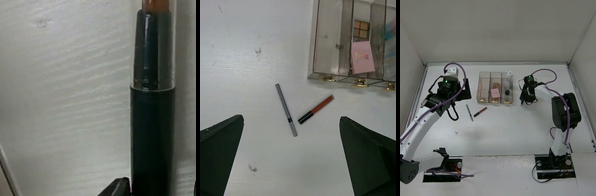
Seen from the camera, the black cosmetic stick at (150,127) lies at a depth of 0.133 m.
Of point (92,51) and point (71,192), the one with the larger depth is point (71,192).
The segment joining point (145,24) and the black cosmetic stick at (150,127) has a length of 0.036 m.
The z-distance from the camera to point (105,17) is 0.141 m.
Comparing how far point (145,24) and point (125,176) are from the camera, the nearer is point (145,24).
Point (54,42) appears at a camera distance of 0.152 m.
